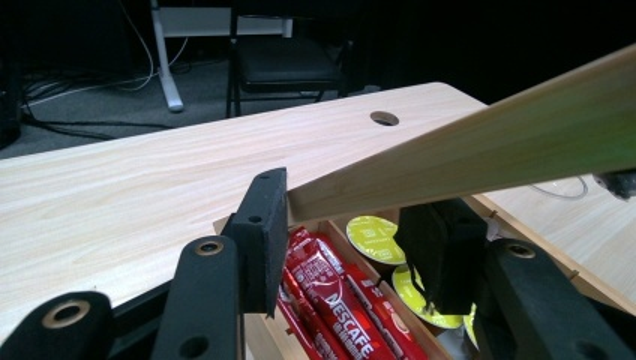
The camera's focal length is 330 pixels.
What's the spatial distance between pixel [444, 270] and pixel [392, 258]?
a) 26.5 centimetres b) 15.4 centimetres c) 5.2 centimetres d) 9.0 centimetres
b
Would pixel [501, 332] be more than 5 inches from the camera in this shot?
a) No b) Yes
a
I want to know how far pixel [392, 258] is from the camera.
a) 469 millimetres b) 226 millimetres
b
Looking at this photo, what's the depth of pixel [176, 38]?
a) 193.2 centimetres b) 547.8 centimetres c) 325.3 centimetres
a
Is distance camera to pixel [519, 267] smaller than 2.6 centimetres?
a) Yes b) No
b
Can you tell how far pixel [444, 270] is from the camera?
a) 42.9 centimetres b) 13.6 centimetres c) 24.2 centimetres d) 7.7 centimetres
d
